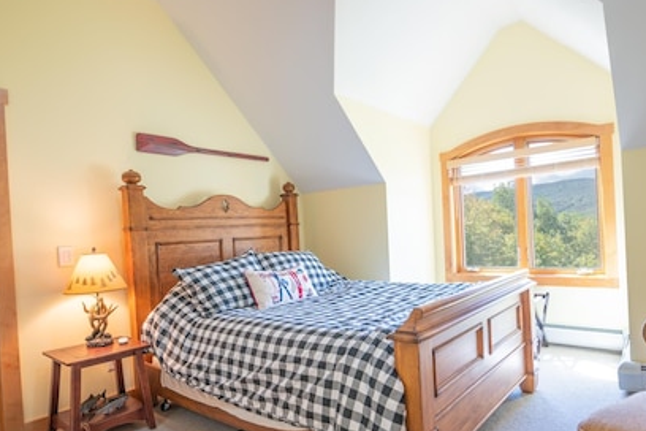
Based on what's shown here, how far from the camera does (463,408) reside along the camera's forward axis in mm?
1873

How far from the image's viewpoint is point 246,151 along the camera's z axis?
13.2 feet

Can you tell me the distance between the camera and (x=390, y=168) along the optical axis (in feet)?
13.0

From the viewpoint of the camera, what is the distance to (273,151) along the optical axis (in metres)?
4.18

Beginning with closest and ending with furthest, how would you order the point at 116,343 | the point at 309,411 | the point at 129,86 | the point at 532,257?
the point at 309,411 < the point at 116,343 < the point at 129,86 < the point at 532,257

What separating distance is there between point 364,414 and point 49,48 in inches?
119

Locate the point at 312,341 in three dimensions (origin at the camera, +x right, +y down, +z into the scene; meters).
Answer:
(-0.04, 0.60, 1.94)

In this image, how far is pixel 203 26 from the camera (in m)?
3.48

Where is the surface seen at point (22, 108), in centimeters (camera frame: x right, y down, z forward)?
(-184, -65, 283)

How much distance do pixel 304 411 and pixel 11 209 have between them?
2.19 meters

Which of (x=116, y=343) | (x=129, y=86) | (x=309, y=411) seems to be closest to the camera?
(x=309, y=411)

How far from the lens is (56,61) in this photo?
9.79 ft

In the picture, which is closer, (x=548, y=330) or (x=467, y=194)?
(x=548, y=330)

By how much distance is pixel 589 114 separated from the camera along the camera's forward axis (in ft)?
11.4

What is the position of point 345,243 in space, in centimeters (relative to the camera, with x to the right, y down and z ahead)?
(26, 30, 420)

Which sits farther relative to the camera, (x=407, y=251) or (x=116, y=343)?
(x=407, y=251)

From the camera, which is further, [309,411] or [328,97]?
[328,97]

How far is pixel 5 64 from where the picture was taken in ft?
9.17

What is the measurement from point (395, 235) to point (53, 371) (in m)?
2.80

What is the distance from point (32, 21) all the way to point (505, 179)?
156 inches

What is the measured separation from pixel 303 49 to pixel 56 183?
191cm

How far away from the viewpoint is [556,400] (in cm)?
252

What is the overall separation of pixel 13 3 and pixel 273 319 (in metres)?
2.54
